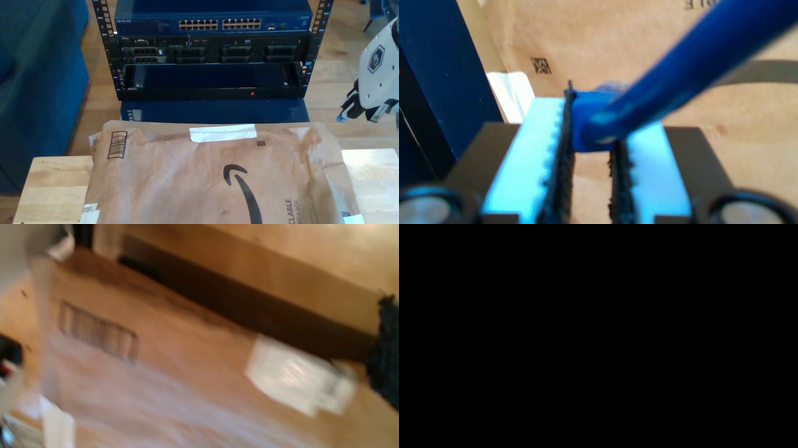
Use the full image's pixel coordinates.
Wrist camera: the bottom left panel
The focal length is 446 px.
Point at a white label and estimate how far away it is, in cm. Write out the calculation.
Pixel: (294, 376)
Endpoints: (249, 361), (350, 399)
Apparent size = √((350 - 249)² + (399 - 361)²) = 108 px
Real size ≈ 8.5 cm
Depth = focal length × real size / apparent size = 446 × 8.5 / 108 = 35.1 cm
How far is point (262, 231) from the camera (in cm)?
40.1
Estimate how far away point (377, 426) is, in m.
0.366
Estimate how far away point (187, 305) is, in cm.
38.3
